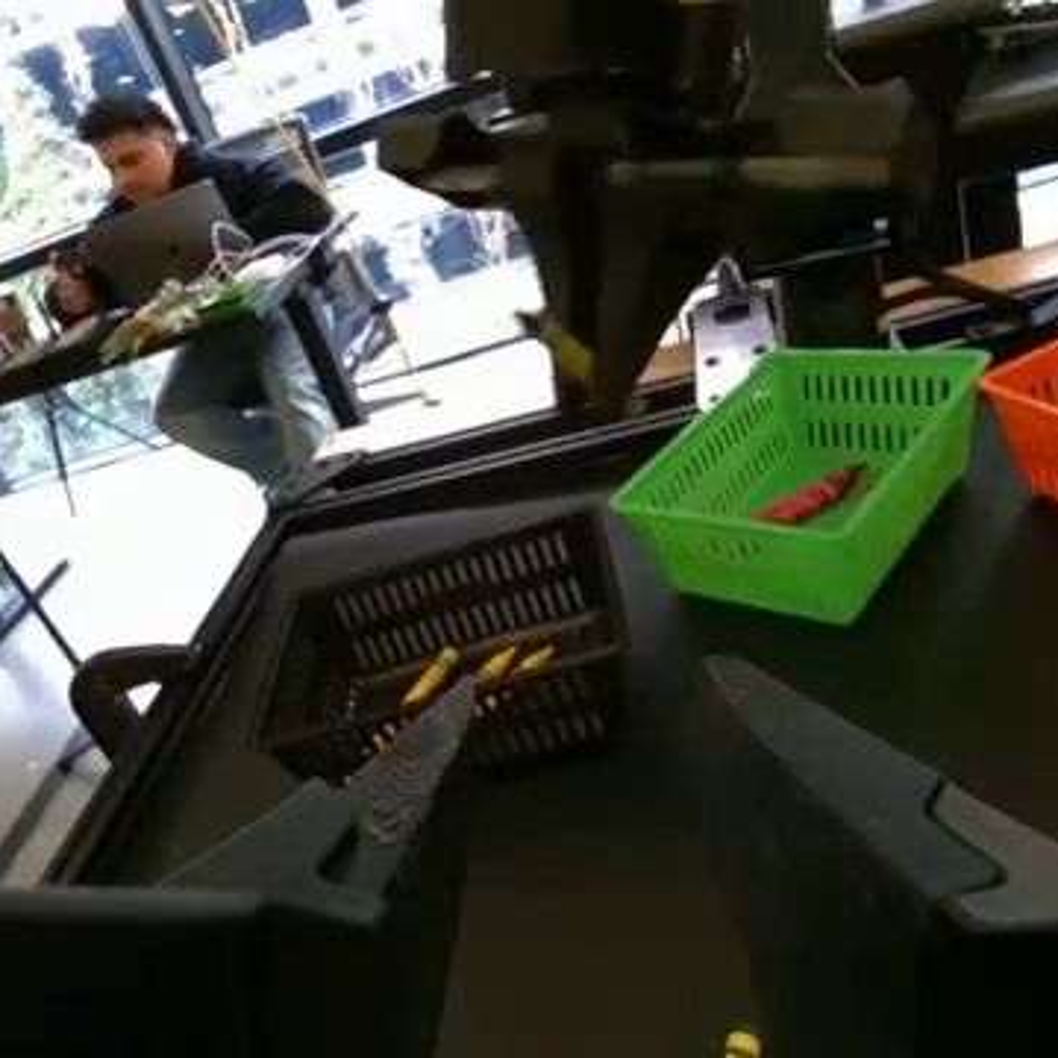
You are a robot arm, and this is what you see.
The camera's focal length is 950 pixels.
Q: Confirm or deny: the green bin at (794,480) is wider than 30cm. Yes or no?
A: No
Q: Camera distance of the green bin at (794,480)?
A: 48.4cm
